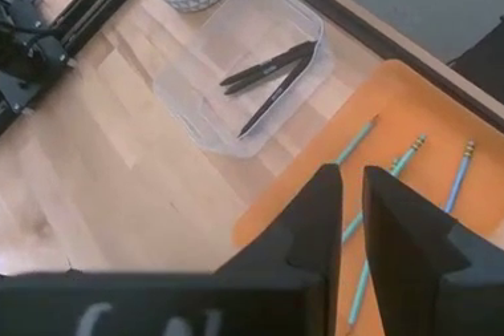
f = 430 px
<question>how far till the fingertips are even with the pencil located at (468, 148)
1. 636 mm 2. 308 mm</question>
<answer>2.</answer>
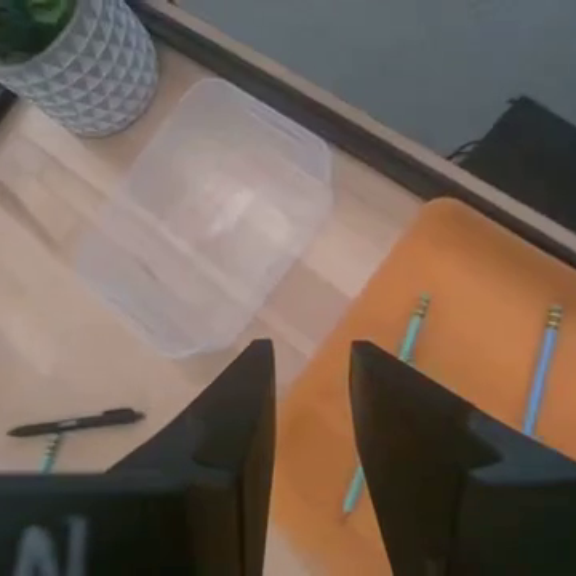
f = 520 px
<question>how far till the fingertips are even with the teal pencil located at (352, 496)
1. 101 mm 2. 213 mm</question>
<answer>2.</answer>
